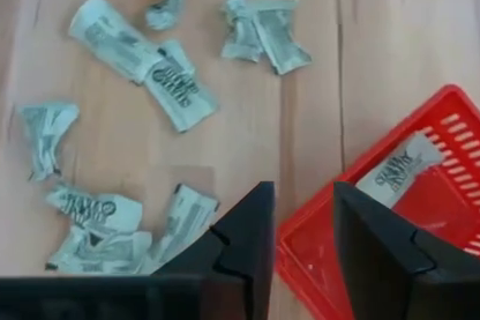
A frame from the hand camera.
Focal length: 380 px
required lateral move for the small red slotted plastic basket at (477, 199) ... Right
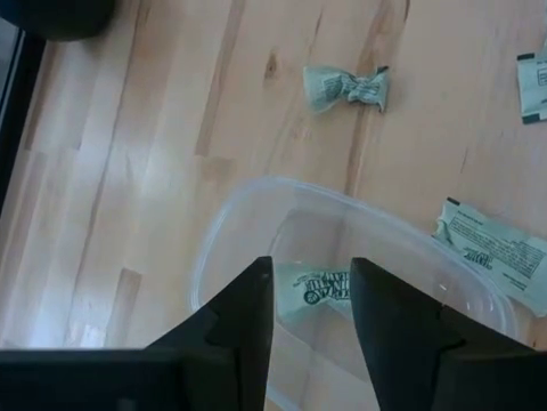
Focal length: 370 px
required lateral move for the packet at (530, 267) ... Right
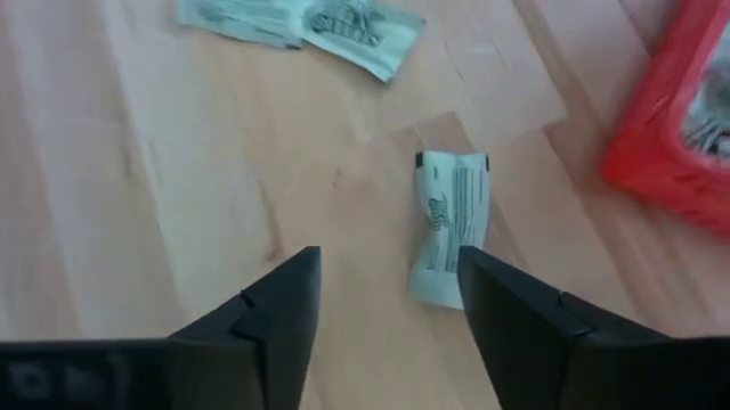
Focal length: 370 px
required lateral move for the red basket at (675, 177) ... Right
